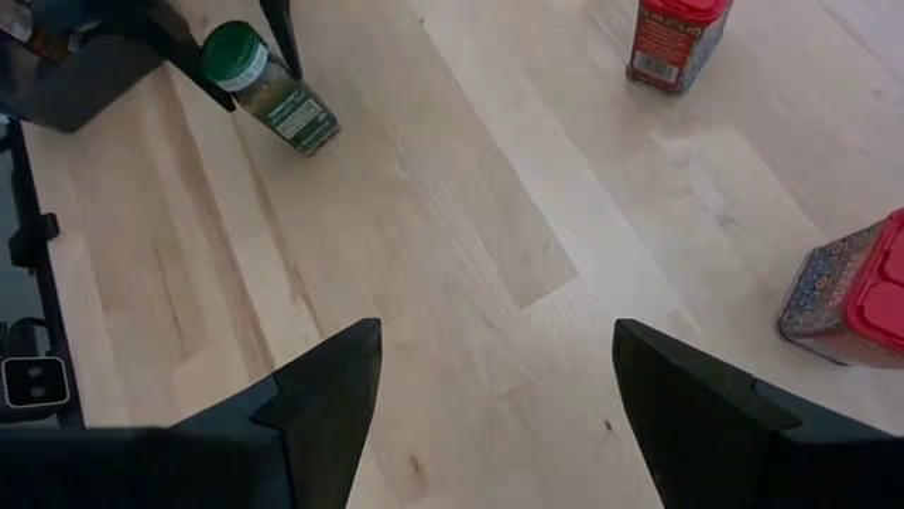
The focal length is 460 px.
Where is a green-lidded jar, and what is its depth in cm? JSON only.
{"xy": [243, 68], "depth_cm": 28.9}
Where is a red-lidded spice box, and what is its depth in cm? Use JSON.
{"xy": [842, 311], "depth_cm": 21.0}
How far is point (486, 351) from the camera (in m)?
0.317
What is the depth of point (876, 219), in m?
0.275
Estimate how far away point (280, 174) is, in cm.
39.2
